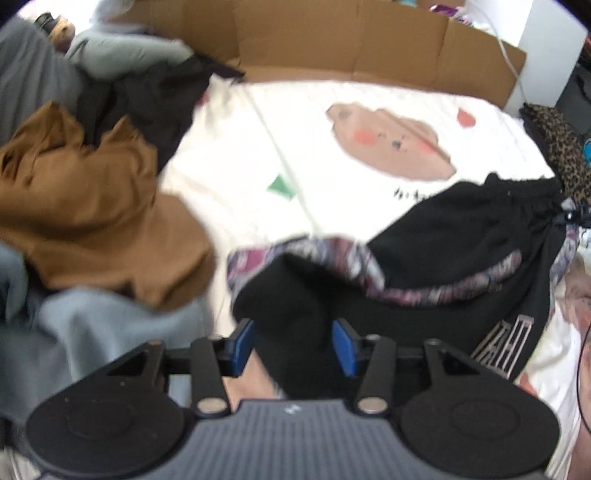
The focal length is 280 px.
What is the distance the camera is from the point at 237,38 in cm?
49.4

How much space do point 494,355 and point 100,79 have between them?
2.319ft

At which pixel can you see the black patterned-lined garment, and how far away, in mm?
(436,259), 285 mm

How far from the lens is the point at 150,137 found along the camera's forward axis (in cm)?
33.4

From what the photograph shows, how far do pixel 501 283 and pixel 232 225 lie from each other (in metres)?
0.334

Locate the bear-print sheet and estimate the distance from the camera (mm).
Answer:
(332, 155), 371 mm

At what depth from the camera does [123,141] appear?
1.004 feet

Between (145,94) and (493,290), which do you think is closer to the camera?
(493,290)

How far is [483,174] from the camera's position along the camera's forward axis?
0.372 m

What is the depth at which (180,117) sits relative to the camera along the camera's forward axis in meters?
0.350

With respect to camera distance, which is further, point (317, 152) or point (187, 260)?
point (317, 152)

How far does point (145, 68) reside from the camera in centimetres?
32.8

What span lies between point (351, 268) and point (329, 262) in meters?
0.022

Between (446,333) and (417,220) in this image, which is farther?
(417,220)

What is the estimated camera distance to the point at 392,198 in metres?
0.340

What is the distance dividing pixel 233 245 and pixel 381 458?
27.5 centimetres

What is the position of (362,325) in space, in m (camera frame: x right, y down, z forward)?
(0.064, 0.064, 0.248)

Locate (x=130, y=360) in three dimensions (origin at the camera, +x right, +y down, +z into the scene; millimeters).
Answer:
(-58, 36, 78)

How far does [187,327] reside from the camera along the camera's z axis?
22.3cm
